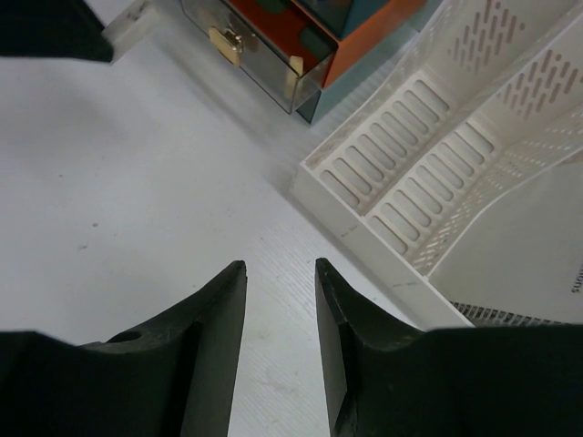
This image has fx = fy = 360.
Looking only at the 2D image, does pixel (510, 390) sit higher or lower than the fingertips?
Lower.
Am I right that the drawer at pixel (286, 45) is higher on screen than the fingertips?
Yes.
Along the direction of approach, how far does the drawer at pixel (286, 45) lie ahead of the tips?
About 11.9 inches.
